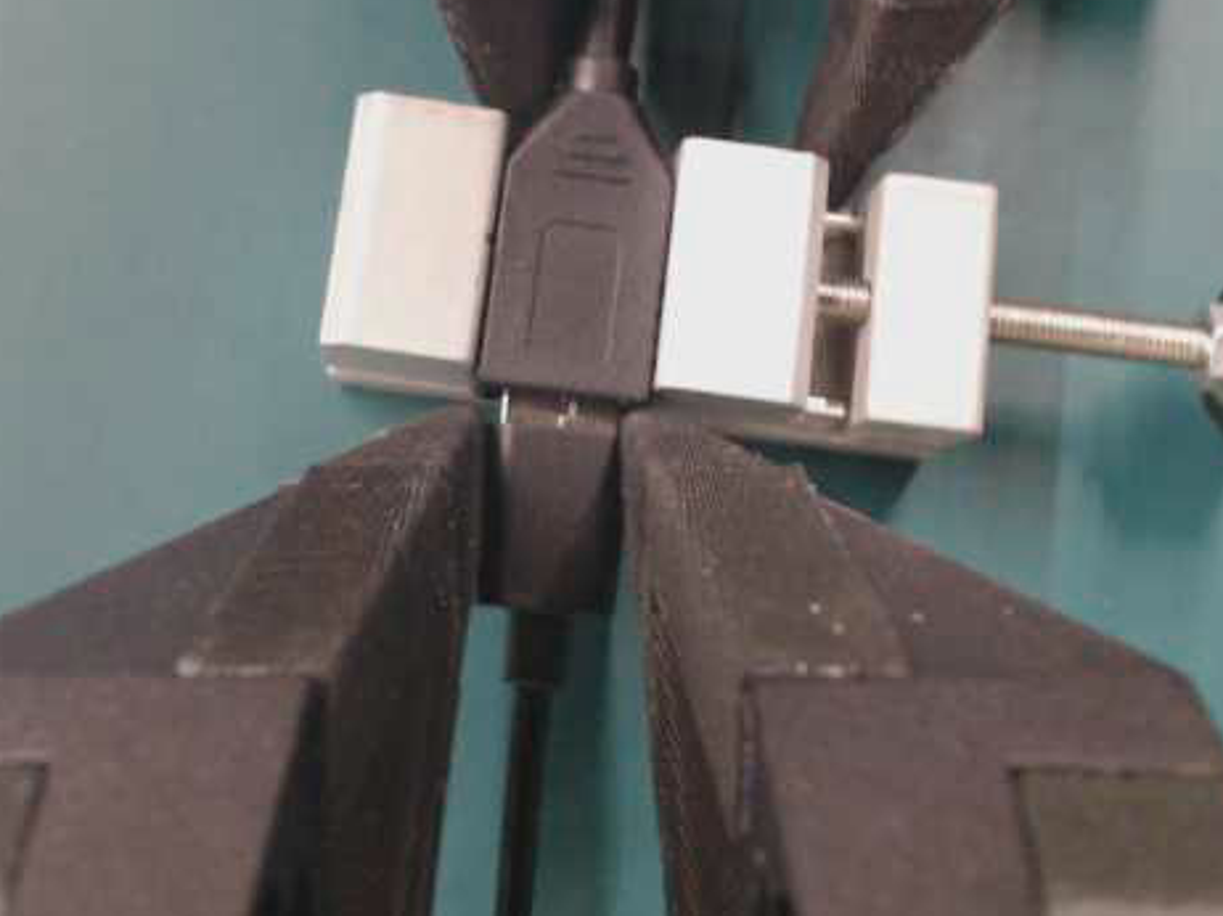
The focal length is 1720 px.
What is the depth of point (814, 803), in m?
0.078
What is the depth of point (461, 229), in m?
0.156
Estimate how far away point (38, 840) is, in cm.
7.4
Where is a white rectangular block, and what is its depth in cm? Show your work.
Position in the image: (930, 231)
Endpoints: (914, 456), (932, 179)
Size in the image = sqrt((932 - 914)^2 + (456 - 179)^2) = 278 px
Real size ≈ 2.7 cm
Depth = focal length * real size / size in the image = 1720 * 2.7 / 278 = 16.7 cm
